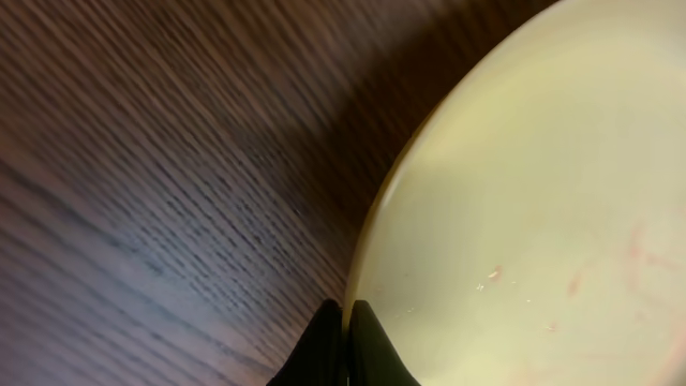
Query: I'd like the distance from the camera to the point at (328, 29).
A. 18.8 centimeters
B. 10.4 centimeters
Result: B
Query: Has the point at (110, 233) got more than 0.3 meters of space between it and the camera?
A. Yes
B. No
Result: B
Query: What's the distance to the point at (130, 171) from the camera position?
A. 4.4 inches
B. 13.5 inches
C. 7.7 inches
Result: A
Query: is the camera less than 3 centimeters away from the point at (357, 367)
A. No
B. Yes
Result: A
